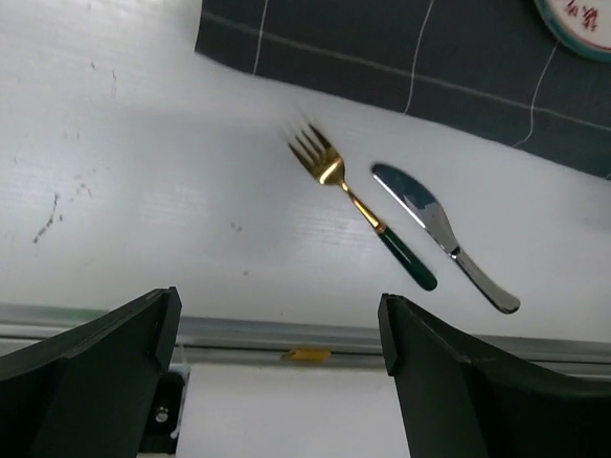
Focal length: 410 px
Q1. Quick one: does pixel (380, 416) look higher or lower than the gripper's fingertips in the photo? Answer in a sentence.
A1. Pixel (380, 416) is lower in the photo.

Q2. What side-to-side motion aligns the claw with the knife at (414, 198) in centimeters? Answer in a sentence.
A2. The lateral shift required before the jaws line up with the knife is 9.8 cm to the right.

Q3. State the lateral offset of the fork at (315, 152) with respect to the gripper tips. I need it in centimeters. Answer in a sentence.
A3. The horizontal offset in the image from the tool tip to the fork is 2.0 cm to the right.

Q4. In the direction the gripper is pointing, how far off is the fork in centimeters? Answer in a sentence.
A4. Along the tool axis, the fork sits beyond the tool tip by 15.1 cm.

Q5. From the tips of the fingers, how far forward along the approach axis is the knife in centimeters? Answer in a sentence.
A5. The gripper's remaining advance to be level with the knife is 15.2 cm.

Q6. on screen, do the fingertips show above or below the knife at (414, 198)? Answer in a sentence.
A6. The fingertips appear below the knife at (414, 198) in the picture.

